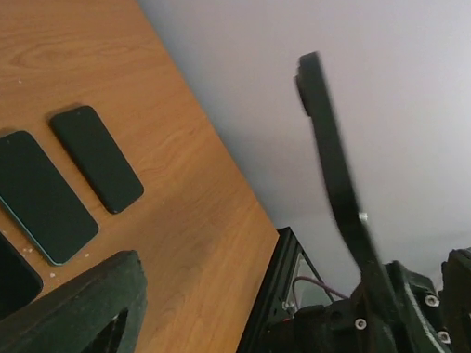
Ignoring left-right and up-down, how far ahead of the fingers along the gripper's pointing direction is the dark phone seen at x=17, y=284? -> Approximately 17.4 cm.
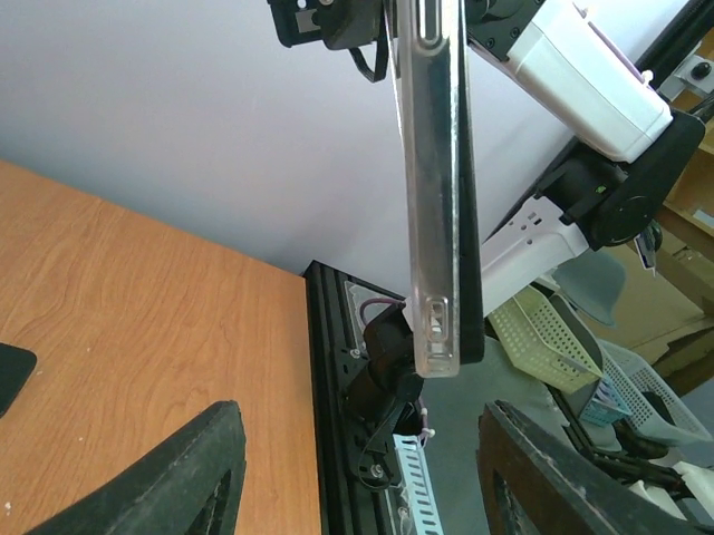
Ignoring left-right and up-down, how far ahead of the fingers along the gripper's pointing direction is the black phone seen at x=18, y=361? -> Approximately 23.1 cm.
